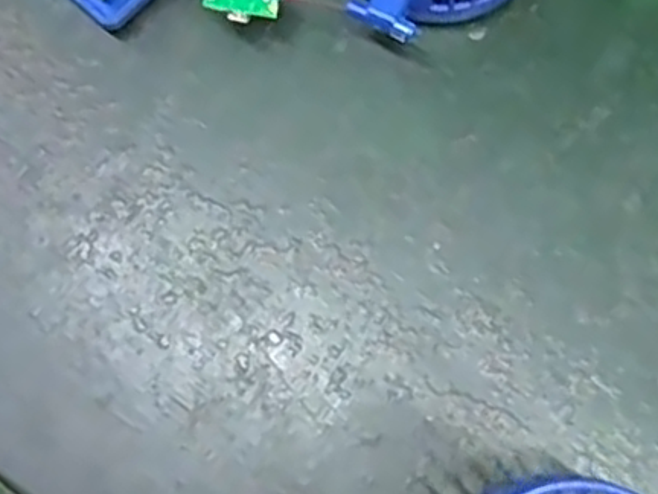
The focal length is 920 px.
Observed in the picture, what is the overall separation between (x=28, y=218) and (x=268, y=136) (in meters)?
0.10

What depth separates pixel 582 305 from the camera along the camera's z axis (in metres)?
0.36

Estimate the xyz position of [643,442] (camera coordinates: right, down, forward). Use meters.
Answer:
(0.120, 0.074, 0.353)

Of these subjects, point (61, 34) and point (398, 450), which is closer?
point (398, 450)

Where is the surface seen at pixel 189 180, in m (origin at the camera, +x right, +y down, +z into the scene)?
(-0.058, -0.028, 0.382)

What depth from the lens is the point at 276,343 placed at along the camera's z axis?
0.37 m

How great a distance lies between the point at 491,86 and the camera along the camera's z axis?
388mm

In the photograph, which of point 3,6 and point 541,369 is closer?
point 541,369

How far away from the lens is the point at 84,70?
387 millimetres

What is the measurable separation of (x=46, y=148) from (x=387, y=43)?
151 millimetres

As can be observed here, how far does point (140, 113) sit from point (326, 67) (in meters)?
0.08

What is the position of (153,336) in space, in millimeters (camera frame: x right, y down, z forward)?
(-69, 35, 368)

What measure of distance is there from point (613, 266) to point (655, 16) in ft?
0.37

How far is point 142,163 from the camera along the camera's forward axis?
383mm

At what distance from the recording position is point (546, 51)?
1.280ft

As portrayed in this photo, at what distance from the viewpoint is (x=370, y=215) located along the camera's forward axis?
14.78 inches

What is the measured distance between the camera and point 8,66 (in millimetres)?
396

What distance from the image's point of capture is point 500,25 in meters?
0.39

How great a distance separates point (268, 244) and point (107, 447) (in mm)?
99

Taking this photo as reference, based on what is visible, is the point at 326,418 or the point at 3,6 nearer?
the point at 326,418

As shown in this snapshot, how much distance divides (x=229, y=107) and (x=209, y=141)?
0.054ft
